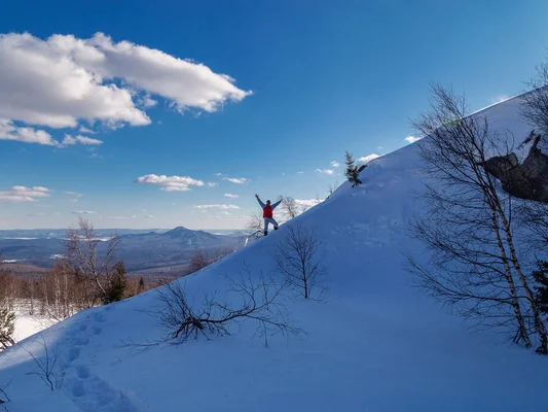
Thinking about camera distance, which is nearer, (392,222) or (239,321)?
(239,321)

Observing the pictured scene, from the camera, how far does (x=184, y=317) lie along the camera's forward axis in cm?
763

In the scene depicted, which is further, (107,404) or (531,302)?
(531,302)

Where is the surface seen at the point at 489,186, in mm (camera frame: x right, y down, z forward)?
(4909, -430, 6584)

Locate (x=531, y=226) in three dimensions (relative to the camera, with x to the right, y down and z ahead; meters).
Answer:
(6.32, 0.50, 7.14)

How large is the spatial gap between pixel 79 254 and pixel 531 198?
2657 centimetres

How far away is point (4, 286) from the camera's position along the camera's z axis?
120ft

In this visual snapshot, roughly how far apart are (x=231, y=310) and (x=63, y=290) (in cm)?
4835

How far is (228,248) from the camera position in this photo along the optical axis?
128ft

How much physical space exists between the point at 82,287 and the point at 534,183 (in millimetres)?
37584

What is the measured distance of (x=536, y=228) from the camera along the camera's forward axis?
22.9 feet

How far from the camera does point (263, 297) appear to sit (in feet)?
34.2

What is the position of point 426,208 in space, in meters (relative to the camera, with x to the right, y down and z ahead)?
(7.28, 0.13, 13.80)

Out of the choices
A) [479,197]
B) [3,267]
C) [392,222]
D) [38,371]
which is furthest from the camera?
[3,267]

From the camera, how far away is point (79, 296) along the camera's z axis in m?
39.1

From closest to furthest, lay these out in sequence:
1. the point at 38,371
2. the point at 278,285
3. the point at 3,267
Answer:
the point at 38,371 → the point at 278,285 → the point at 3,267

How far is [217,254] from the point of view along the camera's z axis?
4027 centimetres

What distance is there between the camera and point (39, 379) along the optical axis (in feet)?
18.8

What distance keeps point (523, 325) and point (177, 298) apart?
30.0 ft

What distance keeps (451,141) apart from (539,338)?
16.7 feet

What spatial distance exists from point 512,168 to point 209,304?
9.55 metres

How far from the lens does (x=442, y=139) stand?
278 inches
